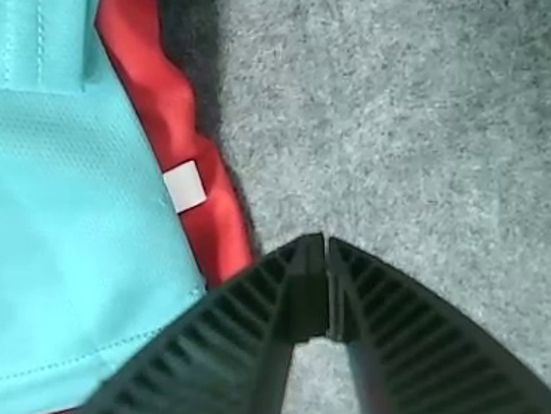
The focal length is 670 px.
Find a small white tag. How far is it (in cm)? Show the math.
Pixel: (185, 185)
Edge pixels: (177, 167), (193, 206)
Size in pixels = sqrt((193 - 177)**2 + (206 - 167)**2) = 42 px
Physical size ~ 1.3 cm
Distance from the camera = focal length * physical size / size in pixels = 670 * 1.3 / 42 = 20.7 cm
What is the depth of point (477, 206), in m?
0.200
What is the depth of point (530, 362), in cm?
20.0
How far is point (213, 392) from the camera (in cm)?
8.8
